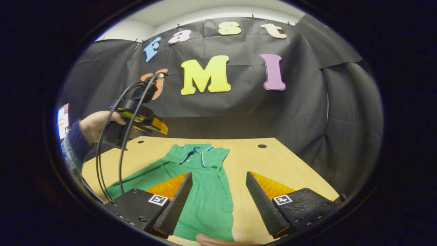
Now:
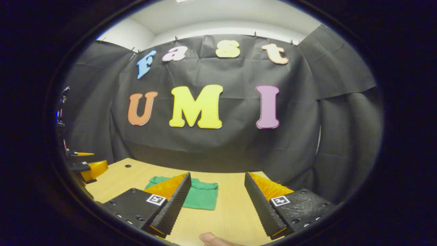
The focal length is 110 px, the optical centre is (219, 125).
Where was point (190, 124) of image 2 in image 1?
[201, 90]
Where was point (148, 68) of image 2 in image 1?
[155, 51]
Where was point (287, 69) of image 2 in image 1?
[287, 42]
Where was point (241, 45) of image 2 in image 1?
[241, 25]
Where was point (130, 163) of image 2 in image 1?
[143, 139]
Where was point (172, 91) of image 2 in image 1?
[181, 65]
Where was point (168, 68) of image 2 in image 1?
[175, 48]
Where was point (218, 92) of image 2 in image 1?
[225, 60]
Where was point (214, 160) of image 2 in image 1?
[226, 123]
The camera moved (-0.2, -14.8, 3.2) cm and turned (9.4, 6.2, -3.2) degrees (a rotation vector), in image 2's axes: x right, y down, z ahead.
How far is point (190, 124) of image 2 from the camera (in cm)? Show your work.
Same point in image 1: (201, 90)
Lens distortion: too large to triangulate
Estimated depth ≈ 68.3 cm
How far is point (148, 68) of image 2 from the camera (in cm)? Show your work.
Same point in image 1: (155, 51)
Lens distortion: too large to triangulate
Estimated depth ≈ 71.4 cm
